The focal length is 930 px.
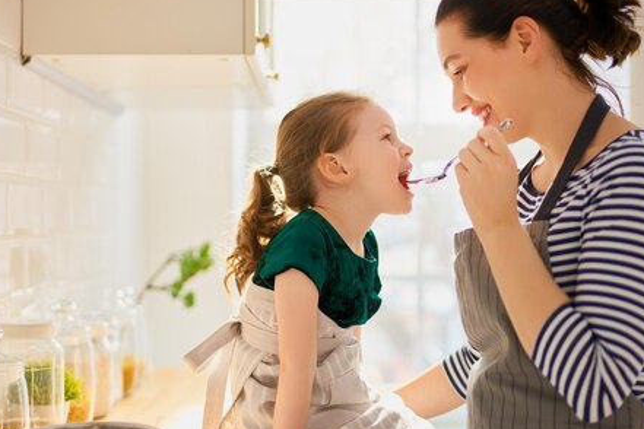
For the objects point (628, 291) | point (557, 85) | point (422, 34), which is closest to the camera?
point (628, 291)

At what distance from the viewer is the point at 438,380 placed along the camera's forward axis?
158 cm

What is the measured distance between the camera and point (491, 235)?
1117mm

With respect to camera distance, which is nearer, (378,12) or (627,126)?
(627,126)

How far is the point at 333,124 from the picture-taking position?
147 centimetres

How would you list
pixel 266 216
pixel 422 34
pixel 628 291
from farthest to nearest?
pixel 422 34 → pixel 266 216 → pixel 628 291

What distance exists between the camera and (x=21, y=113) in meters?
1.61

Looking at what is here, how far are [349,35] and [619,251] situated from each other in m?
1.85

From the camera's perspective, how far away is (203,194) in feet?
8.93

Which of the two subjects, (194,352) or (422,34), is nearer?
(194,352)

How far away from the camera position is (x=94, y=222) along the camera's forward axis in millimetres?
2182

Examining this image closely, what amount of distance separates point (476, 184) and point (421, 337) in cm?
164

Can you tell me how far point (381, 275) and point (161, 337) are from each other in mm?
681

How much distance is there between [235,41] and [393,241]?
1274mm

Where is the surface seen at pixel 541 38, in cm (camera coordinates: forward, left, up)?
(126, -29, 23)

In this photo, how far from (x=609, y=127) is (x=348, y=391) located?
0.51 metres

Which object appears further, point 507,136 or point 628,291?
point 507,136

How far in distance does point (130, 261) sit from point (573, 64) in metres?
1.60

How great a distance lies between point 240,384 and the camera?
1.36 metres

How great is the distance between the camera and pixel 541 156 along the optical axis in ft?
4.80

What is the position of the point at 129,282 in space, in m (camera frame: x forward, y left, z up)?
(2.56, 0.54, -0.19)

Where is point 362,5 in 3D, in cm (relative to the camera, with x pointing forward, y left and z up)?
(279, -12, 62)

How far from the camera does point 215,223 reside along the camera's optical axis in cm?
272
